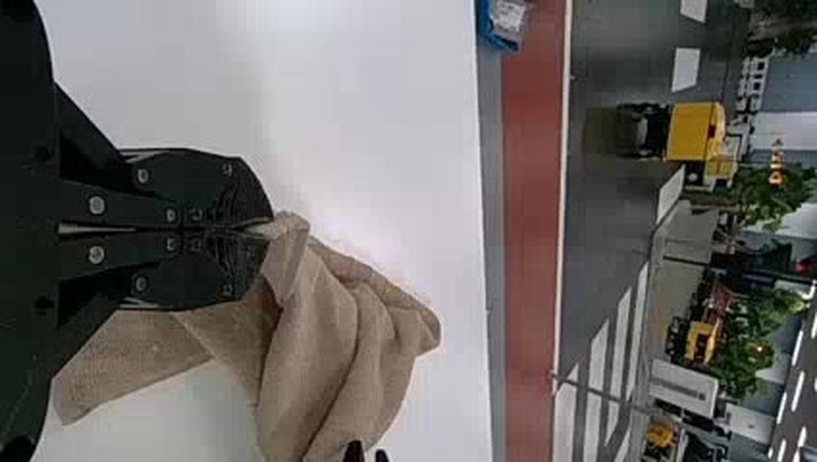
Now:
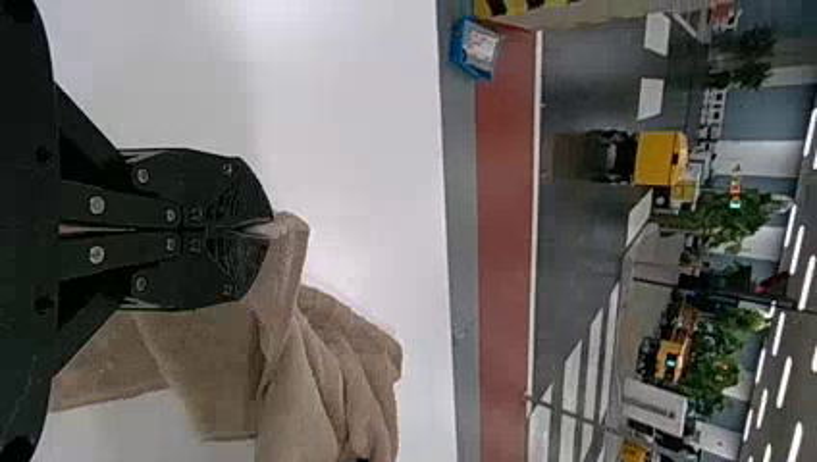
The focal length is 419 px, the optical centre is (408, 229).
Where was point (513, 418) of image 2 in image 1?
[538, 394]
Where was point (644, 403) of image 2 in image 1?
[673, 384]
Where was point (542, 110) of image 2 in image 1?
[571, 83]
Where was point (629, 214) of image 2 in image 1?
[660, 191]
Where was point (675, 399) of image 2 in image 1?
[705, 380]
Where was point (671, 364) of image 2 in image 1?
[702, 345]
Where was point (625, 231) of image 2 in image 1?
[655, 209]
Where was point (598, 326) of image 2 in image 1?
[626, 306]
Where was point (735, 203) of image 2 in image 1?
[774, 178]
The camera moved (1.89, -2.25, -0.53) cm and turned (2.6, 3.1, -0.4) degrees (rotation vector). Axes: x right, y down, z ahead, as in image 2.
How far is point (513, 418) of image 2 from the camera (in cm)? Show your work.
In image 1: (538, 394)
Lens distortion: small
Without the rotation = (538, 394) rotated by (-2.6, -3.1, 0.4) degrees = (515, 414)
Shift in y = 414 − 418 = -4 px, too small to triangulate
Depth ≈ 333.6 cm
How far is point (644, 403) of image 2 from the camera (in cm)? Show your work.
In image 1: (673, 384)
Lens distortion: small
Without the rotation = (673, 384) rotated by (-2.6, -3.1, 0.4) degrees = (645, 402)
Shift in x = 645 − 644 = 1 px, too small to triangulate
Depth ≈ 663.7 cm
